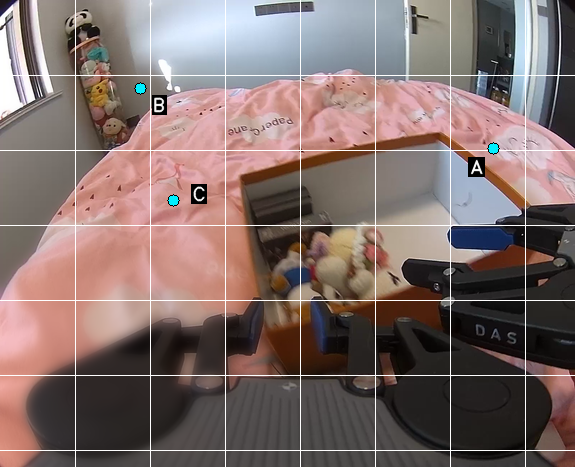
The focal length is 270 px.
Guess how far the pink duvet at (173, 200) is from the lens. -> 40.9 centimeters
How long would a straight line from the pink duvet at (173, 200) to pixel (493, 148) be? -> 71.1 centimeters
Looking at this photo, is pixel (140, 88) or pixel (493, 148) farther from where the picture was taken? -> pixel (140, 88)
